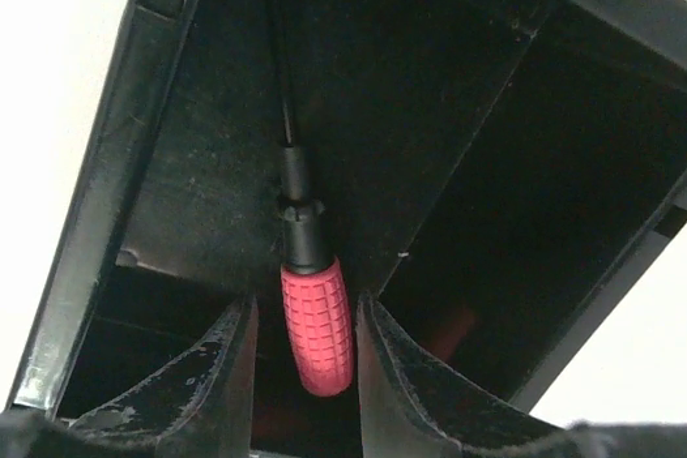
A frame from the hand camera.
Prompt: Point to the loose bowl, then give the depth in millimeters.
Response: no loose bowl in view

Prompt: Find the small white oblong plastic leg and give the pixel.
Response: not in this picture

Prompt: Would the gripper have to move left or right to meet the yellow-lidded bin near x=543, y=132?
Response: yellow-lidded bin not found

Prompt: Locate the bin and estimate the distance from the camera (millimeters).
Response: x=82, y=230, 109 millimeters

